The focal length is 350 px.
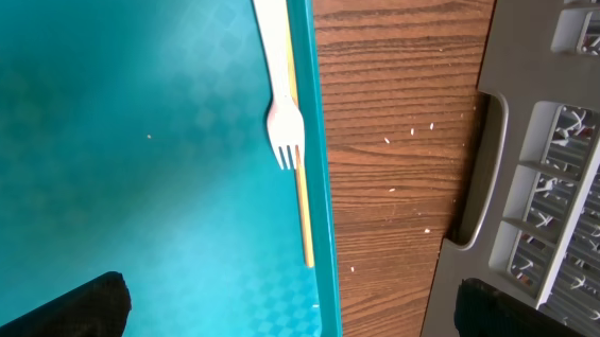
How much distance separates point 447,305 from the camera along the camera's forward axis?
364 millimetres

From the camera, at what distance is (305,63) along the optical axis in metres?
0.230

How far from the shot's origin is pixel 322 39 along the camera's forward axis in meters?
0.245

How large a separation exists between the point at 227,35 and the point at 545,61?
0.227m

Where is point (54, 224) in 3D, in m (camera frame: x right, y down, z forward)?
(-0.161, 0.037, 0.222)

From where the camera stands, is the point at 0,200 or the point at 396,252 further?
the point at 396,252

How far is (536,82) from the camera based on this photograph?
0.851ft

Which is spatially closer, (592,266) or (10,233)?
(10,233)

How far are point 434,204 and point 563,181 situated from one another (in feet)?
0.350

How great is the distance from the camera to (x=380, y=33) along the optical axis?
25.8 centimetres

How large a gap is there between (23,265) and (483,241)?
0.362 meters

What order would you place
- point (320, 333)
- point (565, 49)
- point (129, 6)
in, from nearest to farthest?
point (129, 6) < point (565, 49) < point (320, 333)

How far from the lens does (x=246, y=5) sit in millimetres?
217

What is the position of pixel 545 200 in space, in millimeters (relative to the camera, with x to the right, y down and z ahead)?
(194, 26, 274)

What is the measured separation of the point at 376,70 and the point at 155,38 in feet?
0.521

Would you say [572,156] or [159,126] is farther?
[572,156]

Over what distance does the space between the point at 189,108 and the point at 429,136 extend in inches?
8.07

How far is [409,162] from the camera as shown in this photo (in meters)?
0.311

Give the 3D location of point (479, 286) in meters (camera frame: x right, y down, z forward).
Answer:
(0.045, 0.030, 0.087)

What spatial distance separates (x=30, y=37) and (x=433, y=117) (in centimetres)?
29.1

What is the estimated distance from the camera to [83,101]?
0.204m

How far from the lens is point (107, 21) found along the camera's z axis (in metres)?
0.195

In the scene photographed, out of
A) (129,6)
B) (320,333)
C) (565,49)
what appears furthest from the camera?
(320,333)
